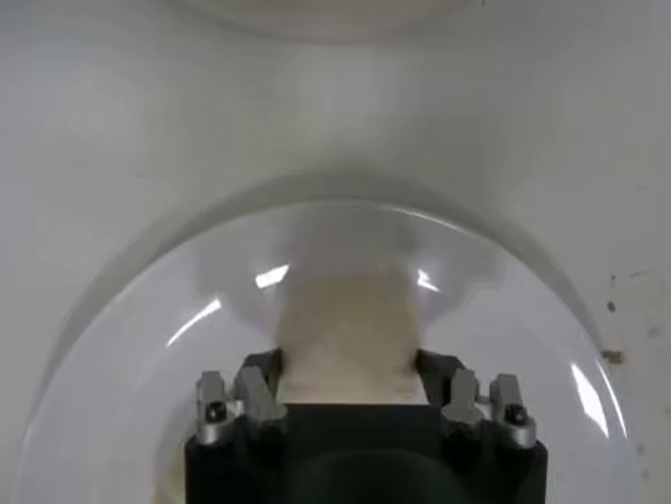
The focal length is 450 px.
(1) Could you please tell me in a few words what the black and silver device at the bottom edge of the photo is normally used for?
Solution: Gripping and picking up objects
(2) Can you tell how far the spot @ (345,337) is from the camera? (Unit: cm) Tell me briefly.
Solution: Maybe 24.3 cm.
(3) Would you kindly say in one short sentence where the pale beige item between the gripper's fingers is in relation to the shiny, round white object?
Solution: The pale beige item is above the shiny, round white object.
(4) Compare the depth of point (353,427) and point (631,97); which is closer to the camera? Tell me briefly.
Solution: Point (353,427), by the look of it.
(5) distance camera point (646,341)
(Unit: cm) Tell me briefly.
Solution: Depth: 27.0 cm.
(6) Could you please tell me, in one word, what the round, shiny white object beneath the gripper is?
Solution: Plate
(7) From where the camera stands, is point (38,468) or point (476,183) closer? Answer in a sentence.
Solution: It's point (38,468).
